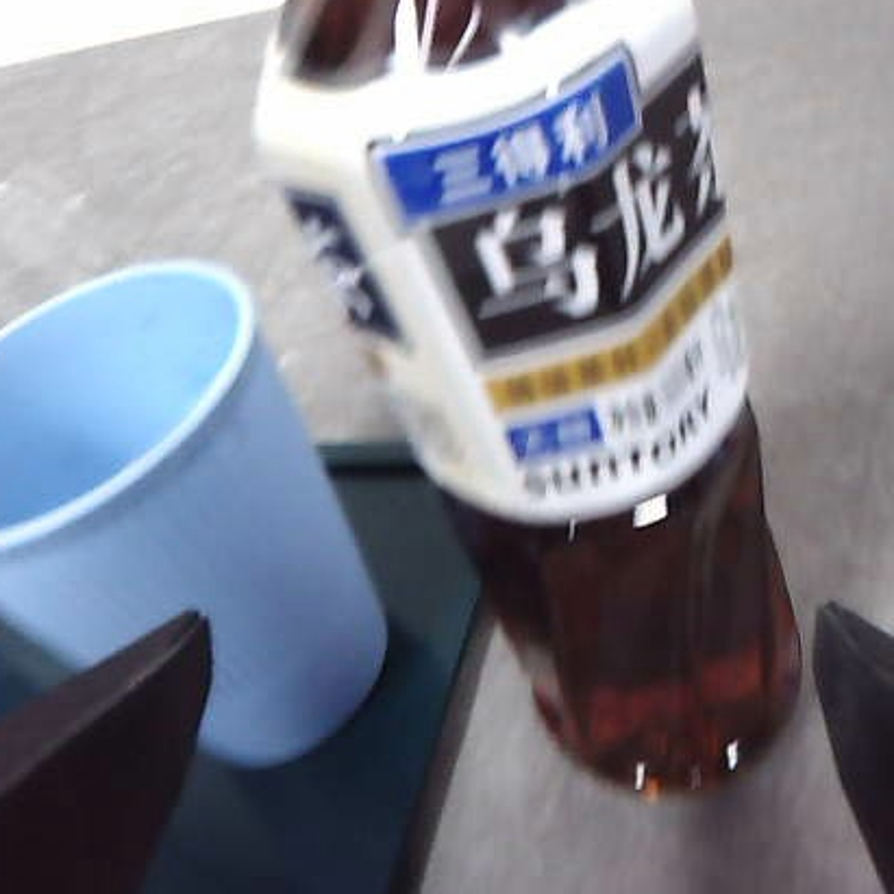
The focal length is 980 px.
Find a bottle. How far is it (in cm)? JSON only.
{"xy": [486, 122], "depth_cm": 11.4}
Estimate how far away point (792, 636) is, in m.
0.215
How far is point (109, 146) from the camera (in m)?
0.590
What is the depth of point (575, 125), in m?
0.116
